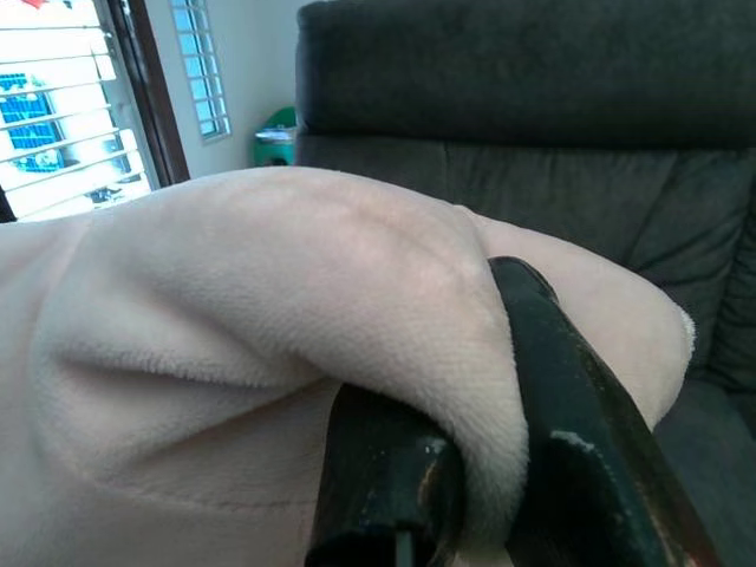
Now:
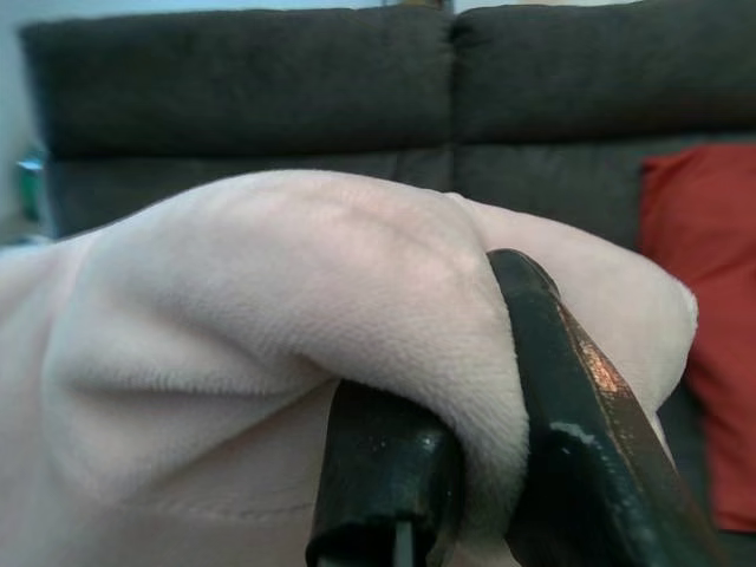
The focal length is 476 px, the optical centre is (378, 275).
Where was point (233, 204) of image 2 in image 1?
moved
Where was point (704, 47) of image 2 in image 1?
out of view
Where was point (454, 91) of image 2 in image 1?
out of view
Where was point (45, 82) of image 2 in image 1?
[315, 58]
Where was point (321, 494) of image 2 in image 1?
on the gripper
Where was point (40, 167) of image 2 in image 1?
[292, 140]
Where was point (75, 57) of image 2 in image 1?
[344, 34]
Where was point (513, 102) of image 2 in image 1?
out of view
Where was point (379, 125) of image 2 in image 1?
[665, 119]
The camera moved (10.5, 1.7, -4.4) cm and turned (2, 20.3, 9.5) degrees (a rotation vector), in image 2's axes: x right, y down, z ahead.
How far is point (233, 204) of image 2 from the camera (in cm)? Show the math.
In image 1: it moved, so can't triangulate
Depth ≈ 7.0 cm
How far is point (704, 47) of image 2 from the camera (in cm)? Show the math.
In image 1: out of view, so can't triangulate
Depth ≈ 76.6 cm
